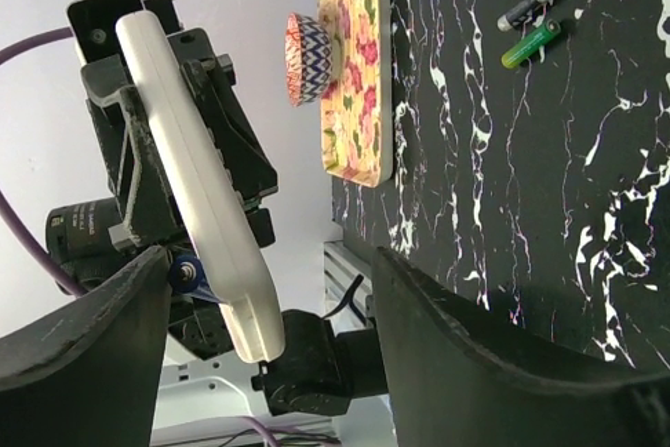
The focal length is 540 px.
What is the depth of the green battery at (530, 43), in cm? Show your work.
Physical size ~ 4.1 cm
Edge pixels: (503, 64), (558, 23)
Size in the image = sqrt((558 - 503)**2 + (64 - 23)**2) = 69 px
Depth = focal length * physical size / size in the image = 540 * 4.1 / 69 = 32.1 cm
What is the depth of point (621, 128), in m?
0.259
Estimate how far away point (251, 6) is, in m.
0.744
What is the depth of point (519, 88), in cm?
33.4
